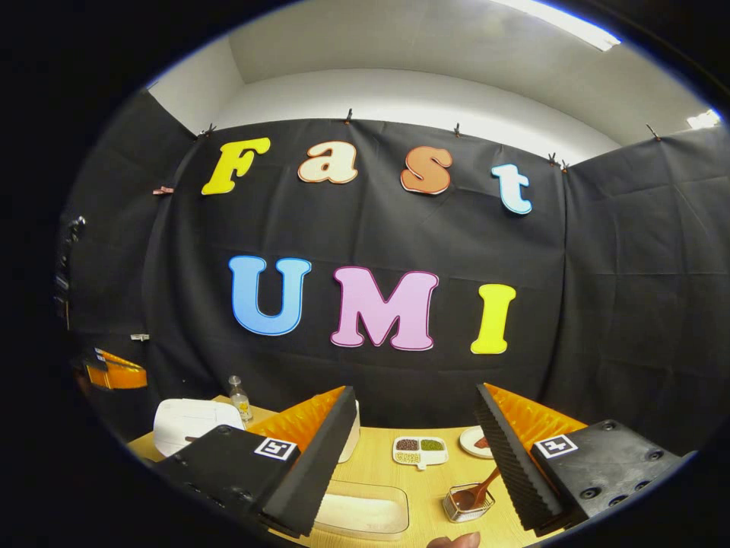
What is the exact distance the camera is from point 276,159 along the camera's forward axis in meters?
0.88

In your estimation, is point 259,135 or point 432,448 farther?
point 259,135

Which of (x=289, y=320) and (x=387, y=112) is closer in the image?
(x=289, y=320)

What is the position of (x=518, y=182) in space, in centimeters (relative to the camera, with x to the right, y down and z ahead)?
(66.7, -48.4, 86.0)

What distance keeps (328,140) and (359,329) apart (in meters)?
0.92

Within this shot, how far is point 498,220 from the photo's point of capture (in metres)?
0.85

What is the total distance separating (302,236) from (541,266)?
3.190 ft

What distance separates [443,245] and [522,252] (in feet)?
1.14

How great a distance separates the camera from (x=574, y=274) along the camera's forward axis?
75.1 centimetres

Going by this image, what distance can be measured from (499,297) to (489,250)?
21.5cm

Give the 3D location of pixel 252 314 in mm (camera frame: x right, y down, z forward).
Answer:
(-436, 167, 842)

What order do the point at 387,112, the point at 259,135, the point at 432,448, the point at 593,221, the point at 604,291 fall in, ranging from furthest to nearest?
1. the point at 387,112
2. the point at 259,135
3. the point at 593,221
4. the point at 604,291
5. the point at 432,448

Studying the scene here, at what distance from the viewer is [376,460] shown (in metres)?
0.48

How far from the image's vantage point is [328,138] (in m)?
0.94

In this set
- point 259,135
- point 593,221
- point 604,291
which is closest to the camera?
point 604,291

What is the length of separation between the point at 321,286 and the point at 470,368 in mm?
644

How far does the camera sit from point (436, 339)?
2.631ft

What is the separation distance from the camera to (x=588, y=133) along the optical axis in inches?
38.65

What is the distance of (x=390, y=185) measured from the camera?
0.89m

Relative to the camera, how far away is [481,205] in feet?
2.84

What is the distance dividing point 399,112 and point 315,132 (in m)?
0.48

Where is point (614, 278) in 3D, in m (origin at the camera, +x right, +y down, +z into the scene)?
(0.922, 0.011, 0.545)

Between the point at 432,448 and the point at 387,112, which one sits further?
the point at 387,112
